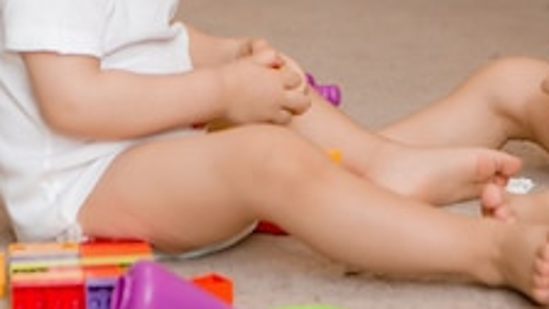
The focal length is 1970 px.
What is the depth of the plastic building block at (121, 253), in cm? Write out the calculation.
Edges: (79, 252), (153, 252)
Real size ≈ 6.6 cm
Size in the image = 153 − 79 = 74 px
Distance from the camera = focal length × real size ÷ size in the image = 1970 × 6.6 ÷ 74 = 175.7 cm
